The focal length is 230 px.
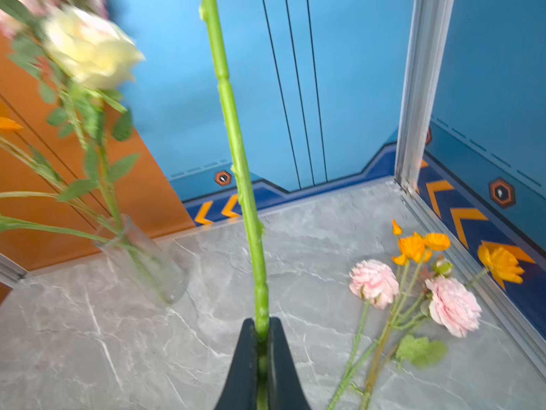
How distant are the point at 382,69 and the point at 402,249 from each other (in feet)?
1.095

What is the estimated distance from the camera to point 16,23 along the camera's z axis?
0.942 ft

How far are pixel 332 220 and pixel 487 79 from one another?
34.0 centimetres

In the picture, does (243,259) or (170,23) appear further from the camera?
(243,259)

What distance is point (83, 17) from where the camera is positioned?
0.196 metres

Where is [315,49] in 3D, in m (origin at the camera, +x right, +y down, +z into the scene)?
(0.080, -0.276, 0.431)

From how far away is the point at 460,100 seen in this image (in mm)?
408

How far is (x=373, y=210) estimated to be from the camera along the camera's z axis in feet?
1.776

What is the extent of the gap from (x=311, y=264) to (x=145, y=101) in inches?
18.26

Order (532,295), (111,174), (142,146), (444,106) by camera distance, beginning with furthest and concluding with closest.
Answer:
(142,146) → (444,106) → (532,295) → (111,174)

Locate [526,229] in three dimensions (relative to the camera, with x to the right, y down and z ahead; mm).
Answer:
(367, 33, 351)

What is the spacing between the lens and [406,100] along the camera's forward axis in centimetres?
50.1

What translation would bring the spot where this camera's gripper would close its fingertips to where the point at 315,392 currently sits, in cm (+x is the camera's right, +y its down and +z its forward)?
(6.6, 20.5, 24.6)

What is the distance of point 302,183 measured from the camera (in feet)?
2.057

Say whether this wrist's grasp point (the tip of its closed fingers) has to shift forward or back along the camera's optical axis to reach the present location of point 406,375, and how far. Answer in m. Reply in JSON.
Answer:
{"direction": "forward", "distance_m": 0.236}

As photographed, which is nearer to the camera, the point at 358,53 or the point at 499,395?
the point at 499,395

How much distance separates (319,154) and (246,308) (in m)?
0.370

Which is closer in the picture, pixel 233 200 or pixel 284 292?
pixel 284 292

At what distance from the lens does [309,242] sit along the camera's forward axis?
1.714ft

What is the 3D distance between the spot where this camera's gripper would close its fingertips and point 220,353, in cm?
37.8

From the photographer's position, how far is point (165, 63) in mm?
417

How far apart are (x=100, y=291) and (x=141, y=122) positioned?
0.414 metres

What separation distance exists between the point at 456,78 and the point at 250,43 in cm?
36.6

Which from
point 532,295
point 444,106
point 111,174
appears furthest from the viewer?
point 444,106

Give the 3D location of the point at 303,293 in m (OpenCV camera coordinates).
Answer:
(0.057, 0.157, 0.445)

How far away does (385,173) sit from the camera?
2.064ft

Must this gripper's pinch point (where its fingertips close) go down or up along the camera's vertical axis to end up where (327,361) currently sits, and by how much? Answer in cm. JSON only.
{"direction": "down", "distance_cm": 17.7}
